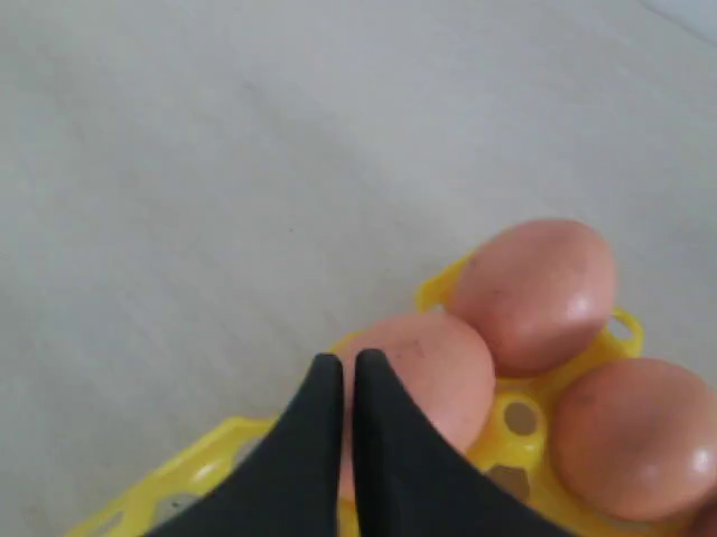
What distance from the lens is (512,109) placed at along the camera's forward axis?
0.292 meters

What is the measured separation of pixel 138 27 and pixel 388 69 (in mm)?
136

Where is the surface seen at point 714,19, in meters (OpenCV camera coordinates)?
(0.214, -0.136, 0.333)

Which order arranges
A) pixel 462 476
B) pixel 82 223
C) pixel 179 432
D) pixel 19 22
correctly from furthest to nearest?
pixel 19 22, pixel 82 223, pixel 179 432, pixel 462 476

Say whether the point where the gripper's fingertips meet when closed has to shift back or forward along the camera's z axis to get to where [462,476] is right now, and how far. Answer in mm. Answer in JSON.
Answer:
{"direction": "back", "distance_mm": 46}

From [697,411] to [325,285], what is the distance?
13.1 centimetres

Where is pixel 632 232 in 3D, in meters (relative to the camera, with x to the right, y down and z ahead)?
(0.126, -0.006, 0.254)

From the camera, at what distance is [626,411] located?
14.8 cm

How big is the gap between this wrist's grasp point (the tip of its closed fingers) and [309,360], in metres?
0.087

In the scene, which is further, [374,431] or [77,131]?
[77,131]

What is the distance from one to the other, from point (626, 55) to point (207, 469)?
314 millimetres

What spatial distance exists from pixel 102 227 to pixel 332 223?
0.094 m

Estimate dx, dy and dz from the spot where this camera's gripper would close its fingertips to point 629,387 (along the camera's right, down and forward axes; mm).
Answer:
(75, 7, 32)

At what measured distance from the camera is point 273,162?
10.07 inches

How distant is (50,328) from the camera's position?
20.2 cm

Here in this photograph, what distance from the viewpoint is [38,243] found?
0.221 metres

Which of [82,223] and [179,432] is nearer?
[179,432]

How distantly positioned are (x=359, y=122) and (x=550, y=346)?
15.9 centimetres

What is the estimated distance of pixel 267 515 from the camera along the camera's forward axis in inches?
2.52

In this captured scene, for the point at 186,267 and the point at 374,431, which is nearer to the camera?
the point at 374,431

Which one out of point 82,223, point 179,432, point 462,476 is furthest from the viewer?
point 82,223

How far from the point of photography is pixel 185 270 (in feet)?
0.723

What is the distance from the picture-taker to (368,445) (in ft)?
0.297

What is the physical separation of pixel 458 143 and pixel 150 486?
19.8 cm

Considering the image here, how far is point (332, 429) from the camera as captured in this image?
0.087 m

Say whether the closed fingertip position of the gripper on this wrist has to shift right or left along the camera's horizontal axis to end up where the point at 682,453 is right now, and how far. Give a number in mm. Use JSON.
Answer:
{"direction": "right", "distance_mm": 82}

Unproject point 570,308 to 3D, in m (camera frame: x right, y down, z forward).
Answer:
(0.059, 0.017, 0.153)
